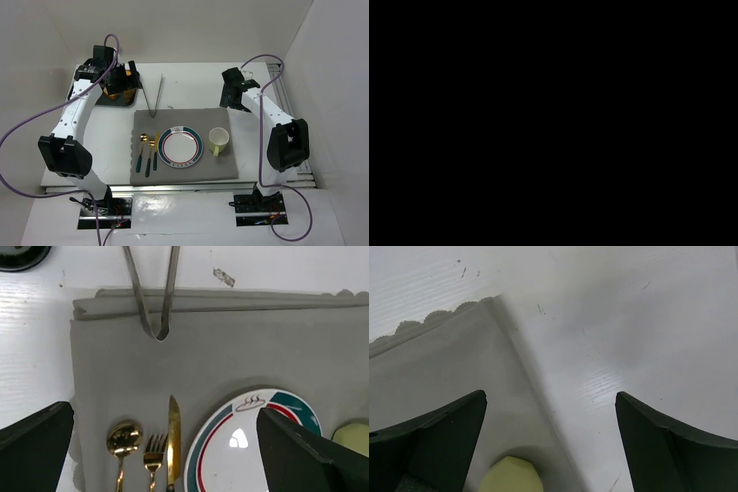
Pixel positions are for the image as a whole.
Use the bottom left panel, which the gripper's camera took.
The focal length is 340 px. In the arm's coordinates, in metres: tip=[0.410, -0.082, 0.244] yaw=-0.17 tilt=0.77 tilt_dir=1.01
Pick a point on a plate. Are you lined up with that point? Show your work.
Plate: pixel (246, 484)
Where the gripper would land if lowered vertically: (99, 353)
Gap right in the image ≈ 0.185 m
Gap up in the image ≈ -0.182 m
Image right, in the arm's axes = (cos(yaw), sin(yaw)) = (cos(-0.17), sin(-0.17)) = (0.986, -0.169)
Image up, in the arm's axes = (-sin(yaw), cos(yaw)) = (0.169, 0.986)
Move = gap right · image right + gap up · image up = 0.185 · (0.986, -0.169) + (-0.182) · (0.169, 0.986) = (0.152, -0.211) m
New position = tip + move = (0.410, -0.082) + (0.152, -0.211) = (0.562, -0.293) m
Length of the move = √(0.152² + (-0.211)²) = 0.260 m
Lined up (within 0.02 m)? 0.260 ≥ 0.02, so no
